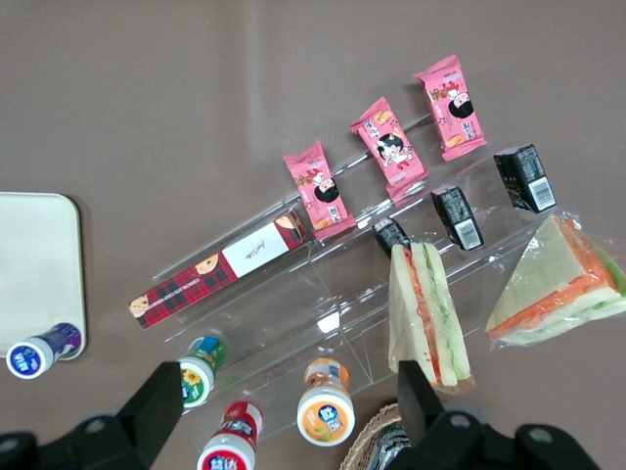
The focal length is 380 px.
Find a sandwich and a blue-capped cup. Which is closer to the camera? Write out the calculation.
Sandwich: pixel (558, 284), depth: about 33.6 cm
Blue-capped cup: pixel (39, 352), depth: about 51.9 cm
Comparison: 33.6 < 51.9
Closer to the camera: sandwich
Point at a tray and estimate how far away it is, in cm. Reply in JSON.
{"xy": [39, 264], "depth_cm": 58.7}
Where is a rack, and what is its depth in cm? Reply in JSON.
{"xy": [333, 313], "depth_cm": 57.6}
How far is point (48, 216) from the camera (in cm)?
57.6
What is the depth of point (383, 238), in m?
0.42
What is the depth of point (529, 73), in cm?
52.5
